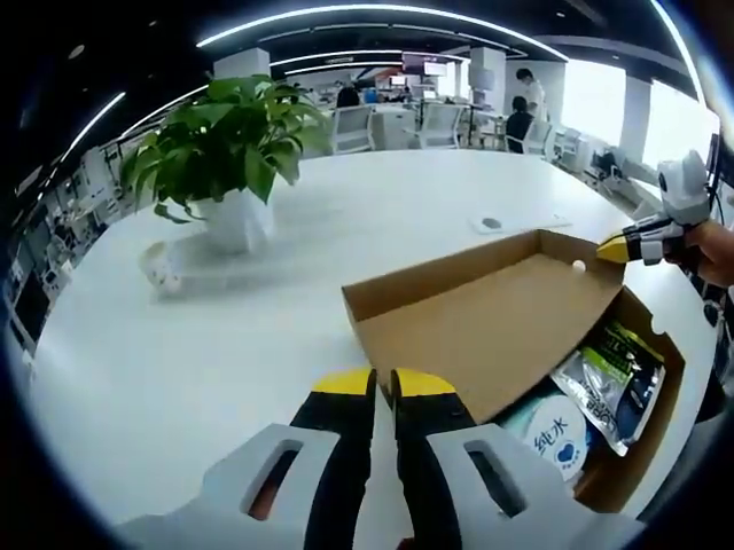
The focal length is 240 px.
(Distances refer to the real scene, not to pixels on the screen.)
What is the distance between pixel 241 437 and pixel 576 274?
0.426 m

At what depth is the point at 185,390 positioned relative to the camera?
19.6 cm

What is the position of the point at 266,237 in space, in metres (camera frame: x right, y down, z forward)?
(-0.207, -0.053, 0.420)

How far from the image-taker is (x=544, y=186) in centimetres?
62.0

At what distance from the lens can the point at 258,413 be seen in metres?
0.191

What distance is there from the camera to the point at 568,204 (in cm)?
52.8

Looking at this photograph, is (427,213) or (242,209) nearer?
(242,209)

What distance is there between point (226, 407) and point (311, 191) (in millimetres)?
521

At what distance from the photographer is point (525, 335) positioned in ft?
0.589

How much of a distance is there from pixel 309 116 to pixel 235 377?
16.82 inches

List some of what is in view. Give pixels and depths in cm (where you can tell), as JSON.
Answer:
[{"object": "brown cardboard shoe box", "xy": [656, 442]}, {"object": "potted plant", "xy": [228, 160], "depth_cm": 27.1}]

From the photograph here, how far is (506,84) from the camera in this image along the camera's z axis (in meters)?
3.679

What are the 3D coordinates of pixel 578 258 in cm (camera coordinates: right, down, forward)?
(26.4, -1.0, 23.9)

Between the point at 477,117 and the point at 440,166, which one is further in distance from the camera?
the point at 477,117

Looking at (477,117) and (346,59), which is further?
(346,59)

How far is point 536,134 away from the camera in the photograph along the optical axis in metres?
2.228

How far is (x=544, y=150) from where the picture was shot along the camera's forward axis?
7.823 ft

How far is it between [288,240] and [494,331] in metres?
0.367
